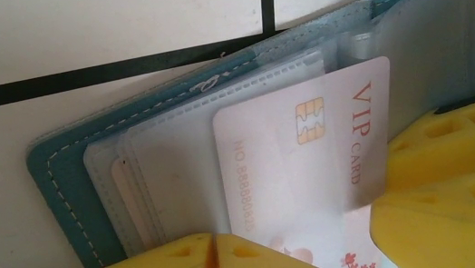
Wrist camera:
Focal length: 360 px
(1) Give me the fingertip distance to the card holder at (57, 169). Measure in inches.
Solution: 1.7 in, roughly.
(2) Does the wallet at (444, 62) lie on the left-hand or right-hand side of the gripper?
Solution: Right, no doubt.
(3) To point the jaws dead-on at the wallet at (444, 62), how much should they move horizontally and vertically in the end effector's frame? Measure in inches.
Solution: The gripper should go 3.3 in right and 1.3 in up.
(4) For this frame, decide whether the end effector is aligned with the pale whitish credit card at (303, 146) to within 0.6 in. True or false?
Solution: false
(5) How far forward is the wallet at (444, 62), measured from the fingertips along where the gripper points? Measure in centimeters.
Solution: Roughly 5.7 cm ahead of the tips.
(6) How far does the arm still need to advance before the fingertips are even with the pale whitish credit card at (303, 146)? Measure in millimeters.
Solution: Roughly 14 mm ahead of the tips.
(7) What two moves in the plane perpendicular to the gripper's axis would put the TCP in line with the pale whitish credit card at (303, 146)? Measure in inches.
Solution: It's 1.0 in right and 0.9 in up.
